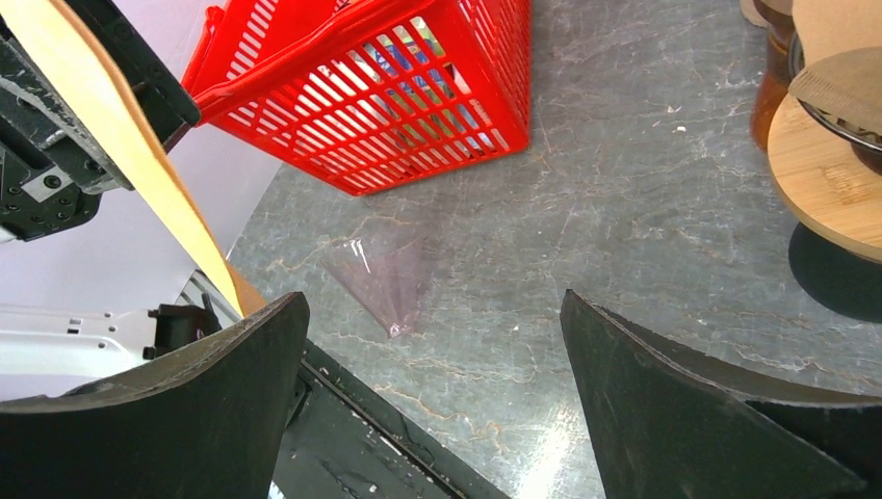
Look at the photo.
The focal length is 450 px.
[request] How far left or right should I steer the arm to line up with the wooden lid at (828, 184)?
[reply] Something like 17.6 cm to the right.
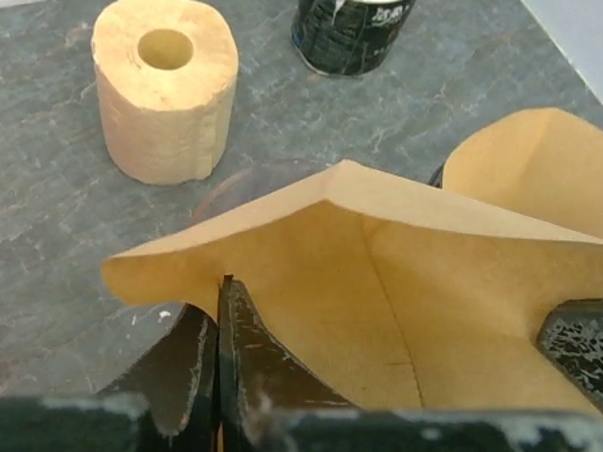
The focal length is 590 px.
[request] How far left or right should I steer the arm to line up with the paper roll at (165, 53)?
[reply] Something like 4.5 cm to the left.
